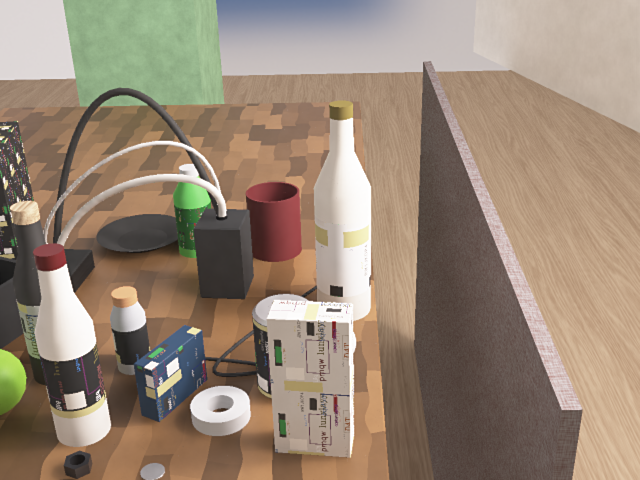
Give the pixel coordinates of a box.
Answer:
(312, 377)

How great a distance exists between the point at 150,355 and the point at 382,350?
1554mm

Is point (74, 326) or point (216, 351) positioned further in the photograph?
point (216, 351)

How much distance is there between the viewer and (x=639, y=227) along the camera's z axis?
10.236ft

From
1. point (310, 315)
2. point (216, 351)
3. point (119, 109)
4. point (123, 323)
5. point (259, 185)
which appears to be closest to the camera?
point (310, 315)

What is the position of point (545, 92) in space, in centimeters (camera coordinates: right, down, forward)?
(140.1, -91.6, 488.1)

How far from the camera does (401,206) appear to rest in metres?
3.37

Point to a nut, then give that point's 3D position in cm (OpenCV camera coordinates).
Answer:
(78, 464), at (-26.1, 24.3, 85.0)

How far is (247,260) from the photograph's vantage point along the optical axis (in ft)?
3.82

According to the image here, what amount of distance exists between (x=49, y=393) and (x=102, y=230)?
53.1cm

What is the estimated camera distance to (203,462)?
848mm

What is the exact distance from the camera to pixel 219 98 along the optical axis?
288.9 cm

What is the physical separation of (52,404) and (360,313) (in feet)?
1.41

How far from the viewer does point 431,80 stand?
6.095ft

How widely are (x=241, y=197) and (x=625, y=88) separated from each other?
10.918 feet

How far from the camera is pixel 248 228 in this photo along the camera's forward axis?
45.94 inches

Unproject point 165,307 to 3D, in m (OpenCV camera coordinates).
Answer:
(-0.225, 0.098, 1.143)

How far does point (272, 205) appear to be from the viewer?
1219 millimetres

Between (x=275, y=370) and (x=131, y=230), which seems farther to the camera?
(x=131, y=230)
